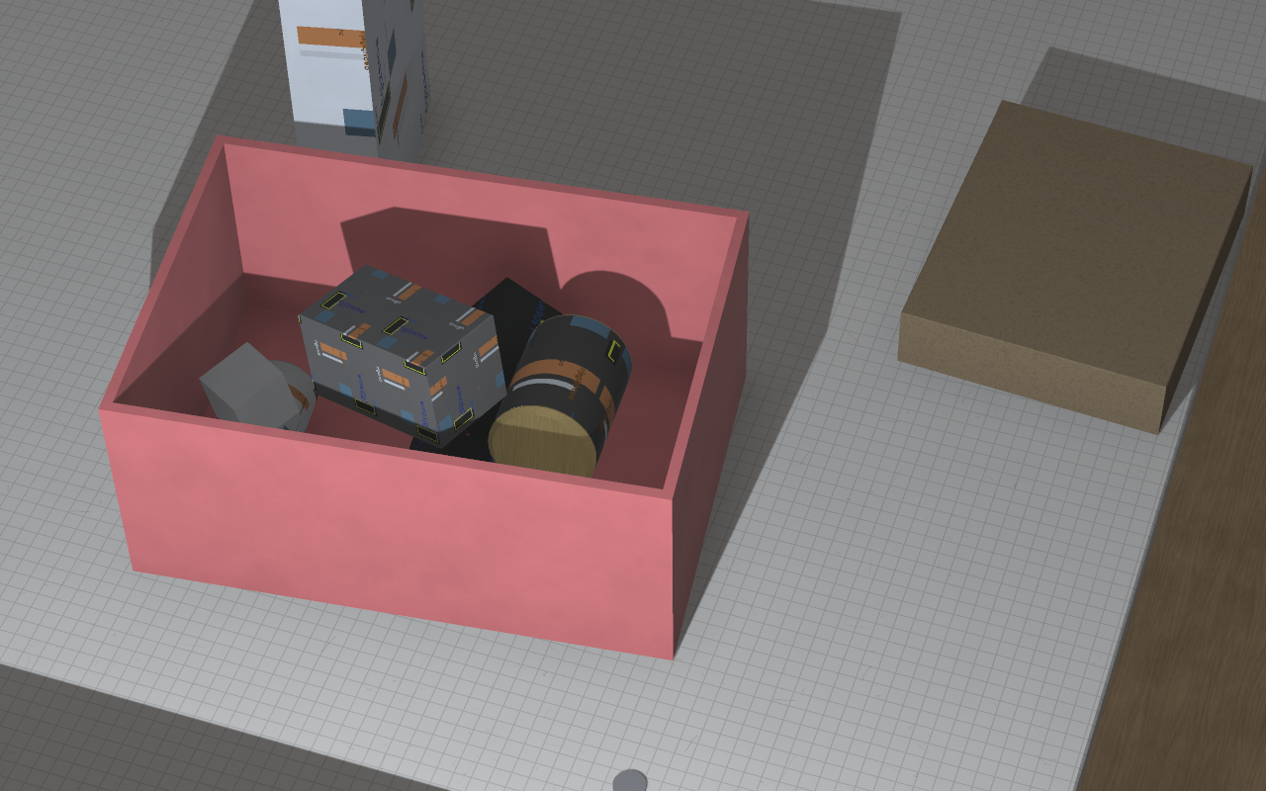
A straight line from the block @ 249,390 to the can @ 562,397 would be 0.23 m long.
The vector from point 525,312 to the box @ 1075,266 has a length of 0.40 m.
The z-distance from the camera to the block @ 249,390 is 2.15 m.
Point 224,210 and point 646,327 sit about 0.31 m from each other.
